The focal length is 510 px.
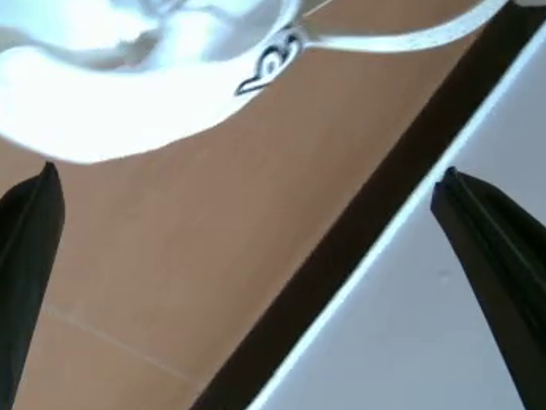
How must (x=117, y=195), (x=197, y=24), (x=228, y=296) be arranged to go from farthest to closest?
(x=228, y=296), (x=117, y=195), (x=197, y=24)

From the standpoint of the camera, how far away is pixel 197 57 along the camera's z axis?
10.39 inches

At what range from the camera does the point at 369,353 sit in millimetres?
716

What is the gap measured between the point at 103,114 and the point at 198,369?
0.613 m

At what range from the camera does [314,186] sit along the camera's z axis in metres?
0.814

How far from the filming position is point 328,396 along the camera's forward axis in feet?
2.351

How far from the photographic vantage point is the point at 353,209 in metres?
0.852

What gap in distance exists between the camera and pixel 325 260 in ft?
2.759

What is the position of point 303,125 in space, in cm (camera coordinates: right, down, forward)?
(4.1, -11.6, 76.7)

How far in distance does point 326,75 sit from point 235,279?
1.089 ft

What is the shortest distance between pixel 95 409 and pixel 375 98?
63.3cm

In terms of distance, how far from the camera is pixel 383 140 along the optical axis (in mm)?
864

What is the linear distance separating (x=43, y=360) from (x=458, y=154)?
2.175 ft

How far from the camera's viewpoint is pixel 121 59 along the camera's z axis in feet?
0.877

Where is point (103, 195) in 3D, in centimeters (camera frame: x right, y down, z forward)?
(-21.8, -1.2, 64.3)

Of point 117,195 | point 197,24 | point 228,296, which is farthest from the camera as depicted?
point 228,296

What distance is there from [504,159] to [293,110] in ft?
0.975

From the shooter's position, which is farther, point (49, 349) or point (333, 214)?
point (333, 214)

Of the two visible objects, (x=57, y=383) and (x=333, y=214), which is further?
(x=333, y=214)

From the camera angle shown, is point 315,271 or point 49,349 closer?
point 49,349

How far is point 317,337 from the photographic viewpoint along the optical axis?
78.0cm

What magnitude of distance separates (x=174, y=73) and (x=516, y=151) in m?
0.610

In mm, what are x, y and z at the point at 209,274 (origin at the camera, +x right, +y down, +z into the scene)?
(-96, 104, 767)
